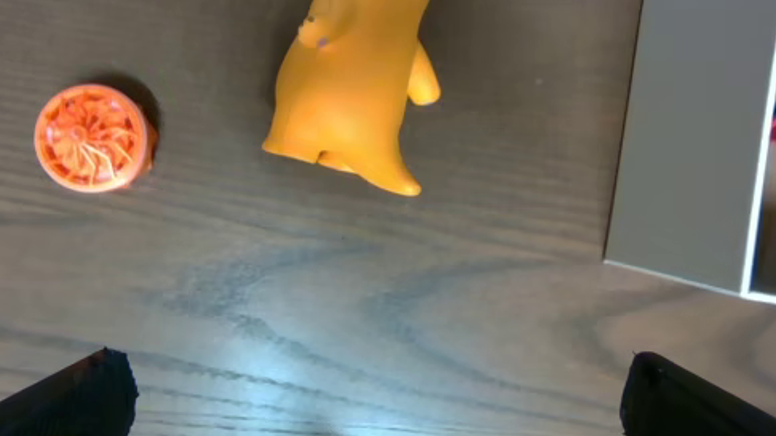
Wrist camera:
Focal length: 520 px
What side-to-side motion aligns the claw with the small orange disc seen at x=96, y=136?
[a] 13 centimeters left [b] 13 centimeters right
a

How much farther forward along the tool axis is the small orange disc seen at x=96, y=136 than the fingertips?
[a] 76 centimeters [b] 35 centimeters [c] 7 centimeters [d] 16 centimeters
d

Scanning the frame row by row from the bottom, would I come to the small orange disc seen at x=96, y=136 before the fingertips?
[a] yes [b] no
b

